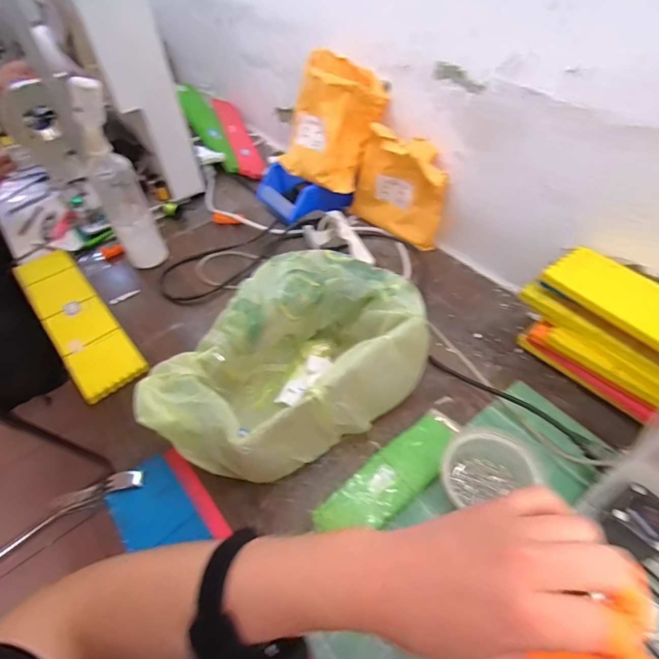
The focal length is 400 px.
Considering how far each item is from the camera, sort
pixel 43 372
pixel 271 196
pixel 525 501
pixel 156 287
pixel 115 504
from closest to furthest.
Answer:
1. pixel 525 501
2. pixel 115 504
3. pixel 156 287
4. pixel 271 196
5. pixel 43 372

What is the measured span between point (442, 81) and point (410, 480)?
20.87 inches

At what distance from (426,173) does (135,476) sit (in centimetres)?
56.1

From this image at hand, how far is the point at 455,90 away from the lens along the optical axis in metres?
0.551

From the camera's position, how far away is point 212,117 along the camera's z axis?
100.0cm

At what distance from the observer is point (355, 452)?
475 mm

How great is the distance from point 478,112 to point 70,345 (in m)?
0.672

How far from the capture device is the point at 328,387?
42.0 cm

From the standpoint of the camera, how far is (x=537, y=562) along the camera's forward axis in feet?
0.683

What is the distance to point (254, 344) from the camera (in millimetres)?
478

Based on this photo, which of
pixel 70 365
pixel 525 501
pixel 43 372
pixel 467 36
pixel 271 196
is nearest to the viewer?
pixel 525 501

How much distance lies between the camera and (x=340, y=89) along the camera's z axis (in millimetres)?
634

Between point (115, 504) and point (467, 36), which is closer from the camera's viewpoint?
point (115, 504)

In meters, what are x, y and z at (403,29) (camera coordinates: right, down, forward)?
(0.106, -0.430, 0.574)

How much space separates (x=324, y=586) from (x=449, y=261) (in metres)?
0.564

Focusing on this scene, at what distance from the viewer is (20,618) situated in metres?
0.263

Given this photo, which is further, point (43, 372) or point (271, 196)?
point (43, 372)

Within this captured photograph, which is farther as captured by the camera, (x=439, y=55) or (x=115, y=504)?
(x=439, y=55)

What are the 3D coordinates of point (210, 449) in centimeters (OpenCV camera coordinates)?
(-12.2, 12.3, 40.8)

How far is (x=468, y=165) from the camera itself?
0.599 m

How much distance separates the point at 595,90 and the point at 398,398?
0.398 meters

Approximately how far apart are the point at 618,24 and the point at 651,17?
0.027m

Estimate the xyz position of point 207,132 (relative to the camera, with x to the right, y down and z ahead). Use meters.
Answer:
(-0.293, -0.472, 0.959)
